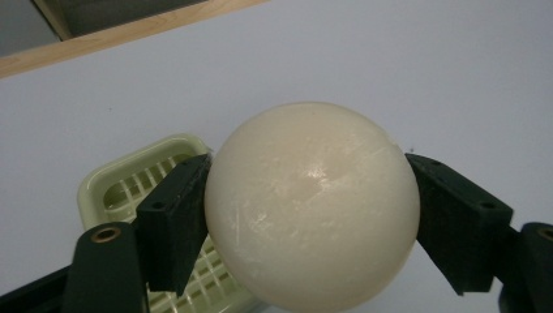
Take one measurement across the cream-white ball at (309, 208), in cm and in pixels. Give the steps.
True size ≈ 6.0 cm
Edges: (205, 208), (419, 208)
Size in pixels = 419 - 205 = 214 px
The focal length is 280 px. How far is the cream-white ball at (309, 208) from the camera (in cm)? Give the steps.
Depth = focal length * true size / size in pixels = 280 * 6.0 / 214 = 7.9 cm
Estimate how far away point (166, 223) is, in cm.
6.5
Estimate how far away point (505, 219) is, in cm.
6.5
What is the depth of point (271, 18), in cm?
33.8
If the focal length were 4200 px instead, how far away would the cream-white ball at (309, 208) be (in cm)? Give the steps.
Depth = focal length * true size / size in pixels = 4200 * 6.0 / 214 = 117.8 cm
